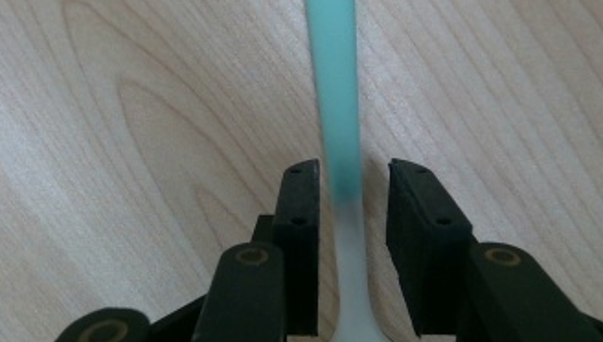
How far is pixel column 548, row 155 from pixel column 443, row 177 (cm)? Reply in plain English.
From pixel column 548, row 155 to pixel column 443, row 177 it is 3.3 centimetres.
How much is the distance from pixel column 59, row 120 to pixel column 386, row 118 (cm)? Reply in plain English.
The vector from pixel column 59, row 120 to pixel column 386, row 118 has a length of 10.0 centimetres.
Between pixel column 478, row 199 and pixel column 30, row 263, how far is it (cm)? Reply in plain English.
The estimated distance from pixel column 478, row 199 to pixel column 30, row 263 is 14.3 centimetres.
Camera-to-pixel column 386, row 118 range (cm)? Reply in plain English.
From the lens, pixel column 386, row 118 is about 12.1 centimetres away.
Please report the distance between the lens and pixel column 478, row 199. Give it in cm. Reply in plain English.
Looking through the camera, pixel column 478, row 199 is about 12.3 centimetres away.
Is pixel column 30, row 263 more than 10 centimetres from where the picture was taken?
yep
How far is pixel column 59, row 120 from where the picture was taken (cm)? Reply in plain English.
The z-distance from the camera to pixel column 59, row 120 is 12.5 centimetres.
Looking at this photo, what's the depth of pixel column 572, row 195 (cm)? Reply in plain English.
Pixel column 572, row 195 appears at a camera distance of 12.1 centimetres.
